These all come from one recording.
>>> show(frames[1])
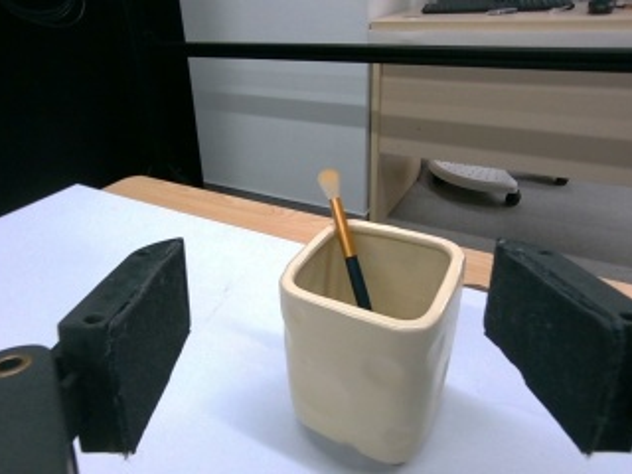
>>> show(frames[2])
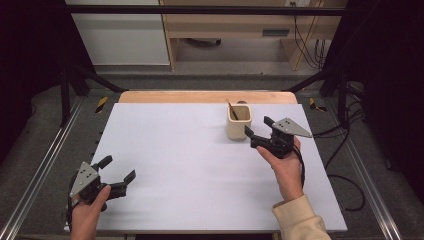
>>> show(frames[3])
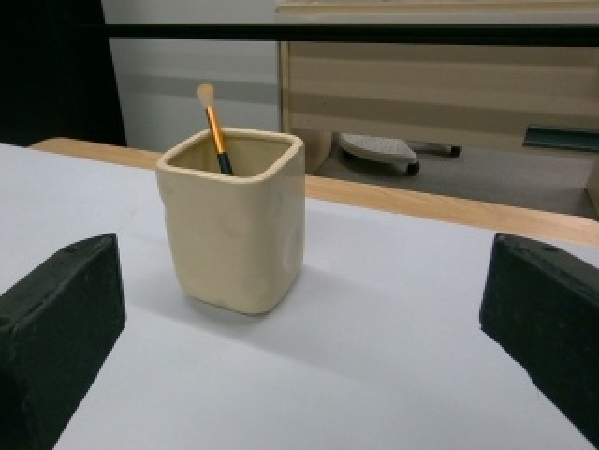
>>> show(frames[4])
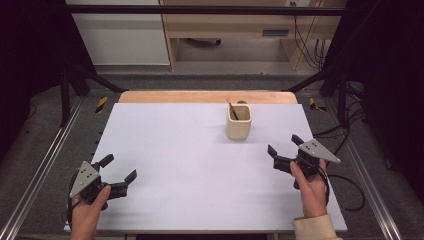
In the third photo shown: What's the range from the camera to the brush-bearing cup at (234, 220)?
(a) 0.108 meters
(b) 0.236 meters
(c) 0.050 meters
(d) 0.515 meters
b

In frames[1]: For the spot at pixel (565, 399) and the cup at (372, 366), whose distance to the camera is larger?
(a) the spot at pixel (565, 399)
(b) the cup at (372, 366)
b

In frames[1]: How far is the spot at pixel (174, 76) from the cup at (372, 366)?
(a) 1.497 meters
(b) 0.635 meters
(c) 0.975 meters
a

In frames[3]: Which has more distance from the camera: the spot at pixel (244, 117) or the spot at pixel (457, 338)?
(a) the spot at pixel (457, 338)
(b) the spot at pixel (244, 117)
b

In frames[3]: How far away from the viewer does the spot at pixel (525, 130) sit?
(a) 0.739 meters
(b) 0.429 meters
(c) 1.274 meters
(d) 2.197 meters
c

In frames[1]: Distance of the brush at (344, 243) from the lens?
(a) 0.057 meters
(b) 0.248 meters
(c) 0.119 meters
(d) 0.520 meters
b

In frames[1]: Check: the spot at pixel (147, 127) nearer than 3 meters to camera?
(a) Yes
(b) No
a

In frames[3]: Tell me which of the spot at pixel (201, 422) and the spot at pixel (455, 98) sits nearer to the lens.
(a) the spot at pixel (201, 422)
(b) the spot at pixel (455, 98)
a

